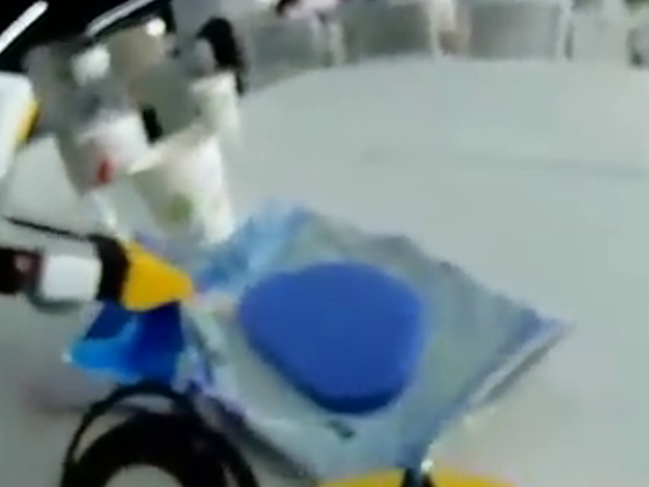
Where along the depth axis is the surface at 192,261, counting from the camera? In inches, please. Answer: roughly 11.0 in
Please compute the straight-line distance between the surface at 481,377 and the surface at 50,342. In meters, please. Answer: roughly 0.301 m
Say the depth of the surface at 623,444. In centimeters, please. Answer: roughly 12.5 cm
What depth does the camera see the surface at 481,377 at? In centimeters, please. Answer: roughly 16.2 cm
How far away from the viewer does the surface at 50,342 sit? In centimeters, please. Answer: roughly 28.0 cm
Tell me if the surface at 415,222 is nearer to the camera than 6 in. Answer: nope
